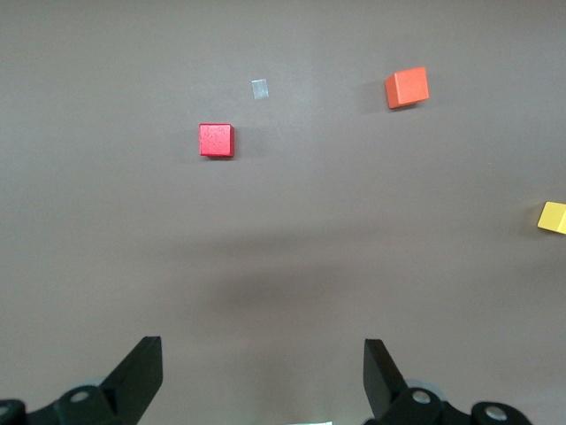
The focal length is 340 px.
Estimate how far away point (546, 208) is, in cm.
61.9
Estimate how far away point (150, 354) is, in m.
0.138
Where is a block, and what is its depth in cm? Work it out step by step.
Position in the image: (405, 86)
Edges: (403, 70), (410, 104)
Span in the image = sqrt((410 - 403)**2 + (104 - 70)**2) = 35 px
True span ~ 5.3 cm
Distance from the camera = focal length * true span / span in the image = 340 * 5.3 / 35 = 51.5 cm
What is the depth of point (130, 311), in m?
0.625
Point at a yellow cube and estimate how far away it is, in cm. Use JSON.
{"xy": [553, 217], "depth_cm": 60.6}
